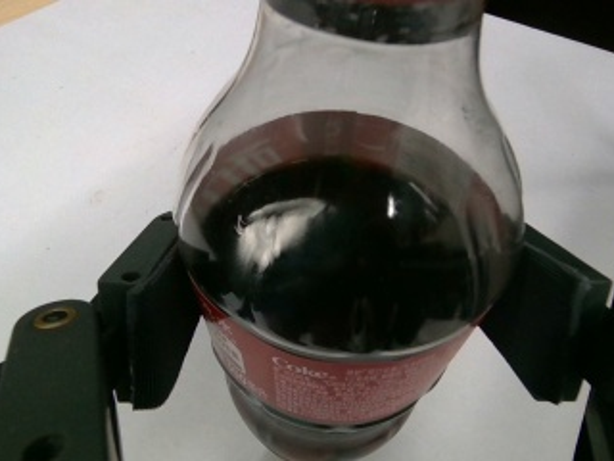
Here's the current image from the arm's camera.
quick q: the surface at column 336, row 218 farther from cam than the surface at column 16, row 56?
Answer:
No.
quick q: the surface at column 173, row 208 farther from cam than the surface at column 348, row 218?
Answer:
Yes.
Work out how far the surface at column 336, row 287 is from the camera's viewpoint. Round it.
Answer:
Approx. 3 inches.
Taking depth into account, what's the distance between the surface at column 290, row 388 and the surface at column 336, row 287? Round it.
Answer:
Approx. 1 inch.
